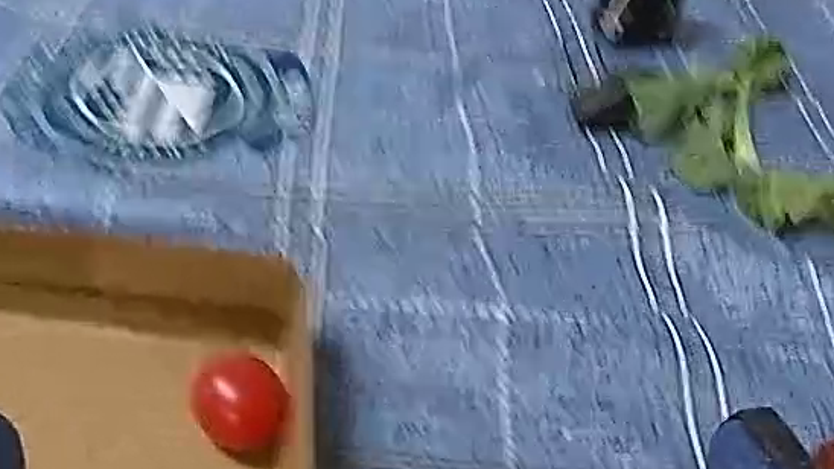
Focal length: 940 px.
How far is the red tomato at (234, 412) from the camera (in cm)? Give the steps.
True span ≈ 3.1 cm
Edge pixels: (220, 447), (257, 356)
Span in pixels = √((257 - 220)² + (447 - 356)²) = 98 px
Depth = focal length × true span / span in pixels = 940 × 3.1 / 98 = 29.7 cm
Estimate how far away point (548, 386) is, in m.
0.331
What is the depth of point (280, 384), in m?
0.288
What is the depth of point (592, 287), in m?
0.380
